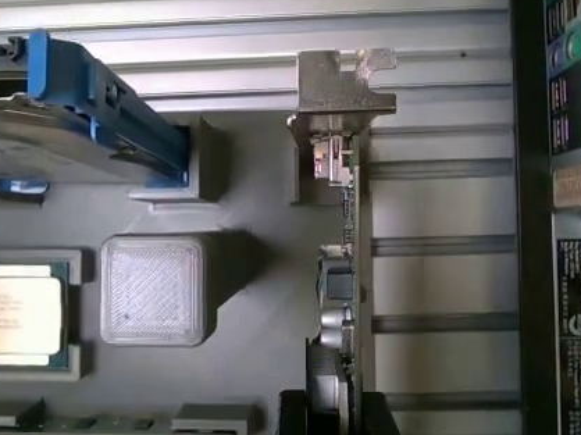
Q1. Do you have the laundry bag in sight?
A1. No

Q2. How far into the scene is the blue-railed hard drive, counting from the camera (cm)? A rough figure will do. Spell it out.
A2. Fifteen centimetres

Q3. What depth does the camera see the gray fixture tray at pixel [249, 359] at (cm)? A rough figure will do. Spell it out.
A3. Twenty-eight centimetres

